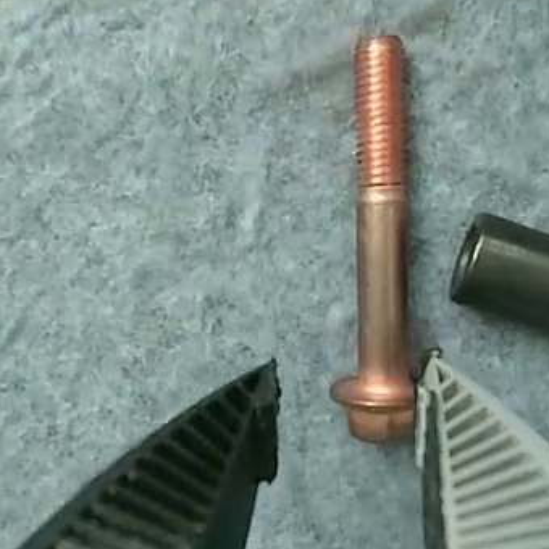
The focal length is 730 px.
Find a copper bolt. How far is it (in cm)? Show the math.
Location: (378, 396)
Edge pixels: (373, 37), (373, 441)
Apparent size = 441 - 37 = 404 px
Actual size ≈ 7.5 cm
Depth = focal length · actual size / apparent size = 730 · 7.5 / 404 = 13.6 cm
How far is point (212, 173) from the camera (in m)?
0.147
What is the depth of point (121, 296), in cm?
15.4
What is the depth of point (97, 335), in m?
0.156
